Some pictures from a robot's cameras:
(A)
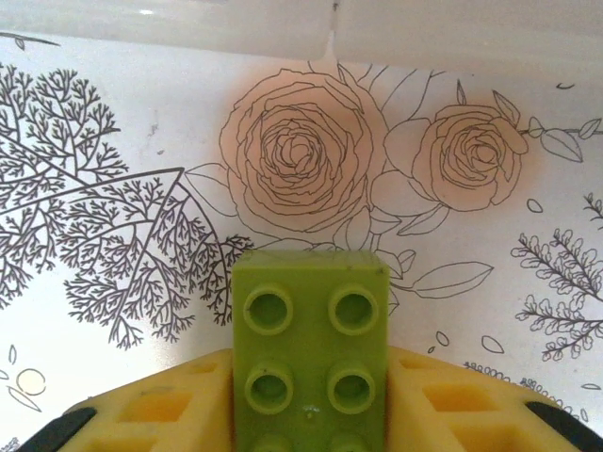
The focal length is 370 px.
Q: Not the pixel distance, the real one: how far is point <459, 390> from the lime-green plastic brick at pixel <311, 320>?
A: 3 centimetres
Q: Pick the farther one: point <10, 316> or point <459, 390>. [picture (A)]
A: Point <10, 316>
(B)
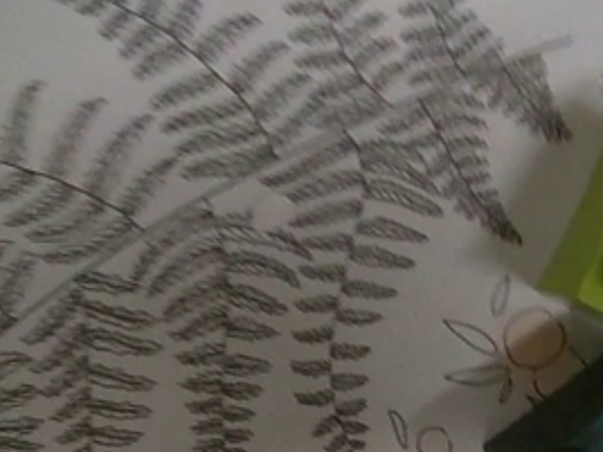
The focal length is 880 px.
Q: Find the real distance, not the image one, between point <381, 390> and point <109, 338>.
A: 5 centimetres
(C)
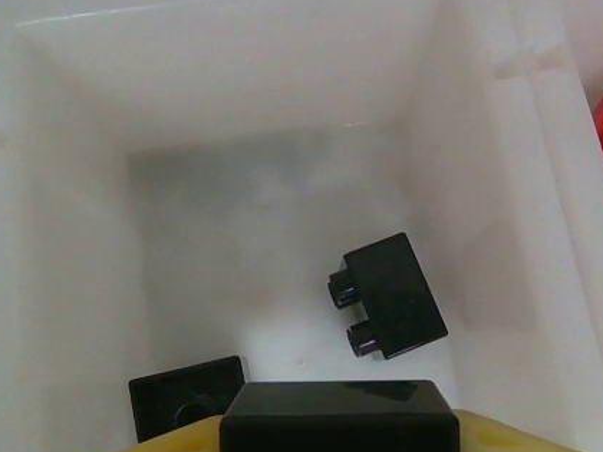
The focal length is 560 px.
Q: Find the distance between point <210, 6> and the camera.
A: 13 centimetres
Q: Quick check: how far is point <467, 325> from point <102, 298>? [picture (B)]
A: 6 centimetres
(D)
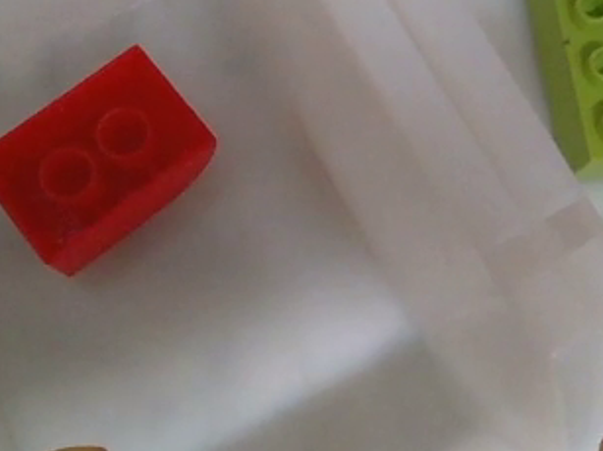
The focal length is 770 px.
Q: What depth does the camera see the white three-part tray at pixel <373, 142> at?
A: 15 centimetres
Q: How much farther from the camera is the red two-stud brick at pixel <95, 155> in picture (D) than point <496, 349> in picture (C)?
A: 4 centimetres
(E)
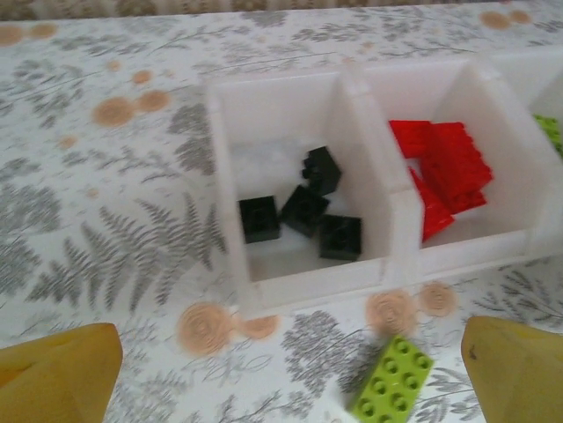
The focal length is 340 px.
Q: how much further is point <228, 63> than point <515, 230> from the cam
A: 11 centimetres
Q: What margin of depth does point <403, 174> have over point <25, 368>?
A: 17 centimetres
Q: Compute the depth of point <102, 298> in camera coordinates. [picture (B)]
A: 14 centimetres
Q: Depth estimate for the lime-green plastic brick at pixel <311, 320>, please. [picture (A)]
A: 7 centimetres
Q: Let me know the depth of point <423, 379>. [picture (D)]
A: 19 centimetres
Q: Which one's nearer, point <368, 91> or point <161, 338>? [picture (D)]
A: Point <368, 91>
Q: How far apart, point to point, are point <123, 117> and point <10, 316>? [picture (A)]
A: 6 centimetres
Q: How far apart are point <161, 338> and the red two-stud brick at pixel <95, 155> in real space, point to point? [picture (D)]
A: 5 centimetres
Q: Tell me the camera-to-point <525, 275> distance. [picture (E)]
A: 30 centimetres
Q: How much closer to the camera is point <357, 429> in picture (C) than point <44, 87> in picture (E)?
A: 28 centimetres
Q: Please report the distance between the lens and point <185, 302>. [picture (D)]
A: 20 centimetres
